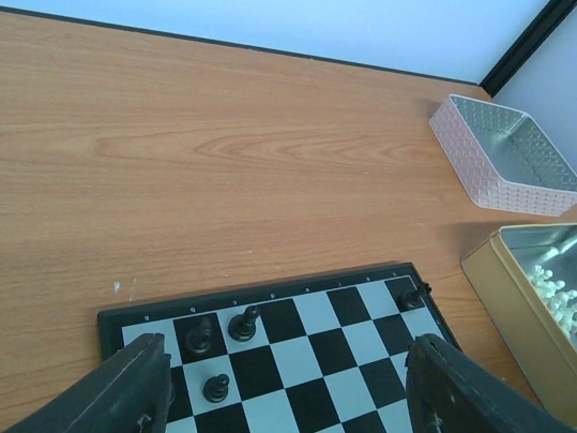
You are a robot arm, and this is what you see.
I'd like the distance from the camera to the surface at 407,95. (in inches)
25.9 in
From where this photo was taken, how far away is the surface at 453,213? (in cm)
51.1 cm
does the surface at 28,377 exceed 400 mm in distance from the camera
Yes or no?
No
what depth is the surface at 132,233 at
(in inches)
13.1 in
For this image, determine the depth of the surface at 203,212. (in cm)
37.2 cm
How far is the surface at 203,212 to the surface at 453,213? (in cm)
30.9 cm
